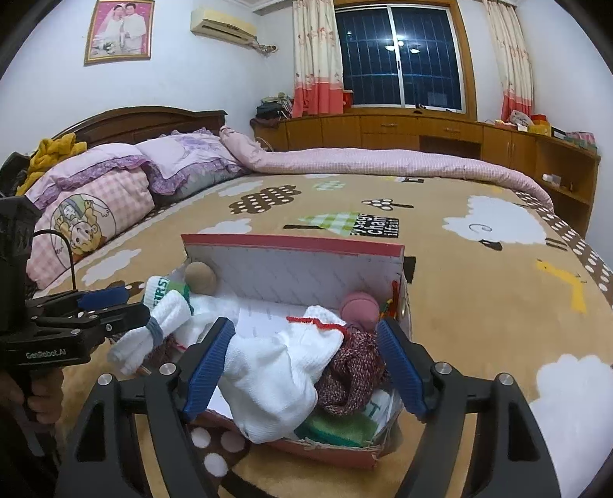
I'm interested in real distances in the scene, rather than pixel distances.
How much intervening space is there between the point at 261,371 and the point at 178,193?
0.98 meters

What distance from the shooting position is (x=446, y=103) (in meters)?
1.86

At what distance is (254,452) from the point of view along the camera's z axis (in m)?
0.12

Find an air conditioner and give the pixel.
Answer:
[224, 23]

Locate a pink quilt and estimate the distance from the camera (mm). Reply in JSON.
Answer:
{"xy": [384, 162], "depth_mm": 865}

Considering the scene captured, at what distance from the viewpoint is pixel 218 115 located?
1.77 metres

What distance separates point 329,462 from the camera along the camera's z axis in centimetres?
11.0

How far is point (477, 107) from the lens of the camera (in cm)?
159.6

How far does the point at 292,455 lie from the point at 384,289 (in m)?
0.17

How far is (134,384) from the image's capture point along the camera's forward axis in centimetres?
5.8

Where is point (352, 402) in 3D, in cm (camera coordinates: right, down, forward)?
(2.6, 8.5, 11.1)

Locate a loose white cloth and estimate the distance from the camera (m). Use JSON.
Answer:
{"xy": [279, 369], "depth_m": 0.099}

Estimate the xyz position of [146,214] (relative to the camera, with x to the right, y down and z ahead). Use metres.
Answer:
(-0.640, -0.143, 0.791)

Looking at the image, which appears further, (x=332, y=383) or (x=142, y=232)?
(x=142, y=232)

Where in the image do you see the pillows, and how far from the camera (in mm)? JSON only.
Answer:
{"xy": [183, 161], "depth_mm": 888}

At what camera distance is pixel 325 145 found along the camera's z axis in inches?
83.67

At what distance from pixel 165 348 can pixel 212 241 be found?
13.8 cm

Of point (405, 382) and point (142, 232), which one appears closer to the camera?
point (405, 382)

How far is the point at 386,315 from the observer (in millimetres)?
213

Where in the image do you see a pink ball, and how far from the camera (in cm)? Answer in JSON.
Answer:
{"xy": [359, 309], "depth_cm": 20.2}

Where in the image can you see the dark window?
(400, 56)

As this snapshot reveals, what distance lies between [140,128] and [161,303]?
63.96 inches

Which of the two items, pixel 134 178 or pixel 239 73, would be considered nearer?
pixel 134 178
